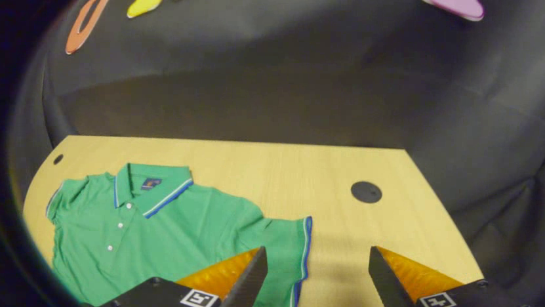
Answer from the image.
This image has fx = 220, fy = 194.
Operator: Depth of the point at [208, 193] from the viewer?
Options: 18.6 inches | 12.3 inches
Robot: 12.3 inches
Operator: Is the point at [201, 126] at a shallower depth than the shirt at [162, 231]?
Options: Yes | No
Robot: No
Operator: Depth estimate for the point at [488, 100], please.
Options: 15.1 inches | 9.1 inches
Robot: 9.1 inches
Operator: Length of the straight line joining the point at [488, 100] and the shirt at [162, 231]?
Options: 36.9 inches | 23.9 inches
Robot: 23.9 inches
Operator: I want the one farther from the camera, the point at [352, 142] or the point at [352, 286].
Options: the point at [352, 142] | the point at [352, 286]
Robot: the point at [352, 142]
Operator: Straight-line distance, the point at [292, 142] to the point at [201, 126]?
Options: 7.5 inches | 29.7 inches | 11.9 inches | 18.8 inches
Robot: 7.5 inches
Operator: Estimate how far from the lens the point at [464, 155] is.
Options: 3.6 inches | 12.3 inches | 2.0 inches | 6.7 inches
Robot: 12.3 inches
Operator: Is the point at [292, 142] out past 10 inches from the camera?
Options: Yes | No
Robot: Yes
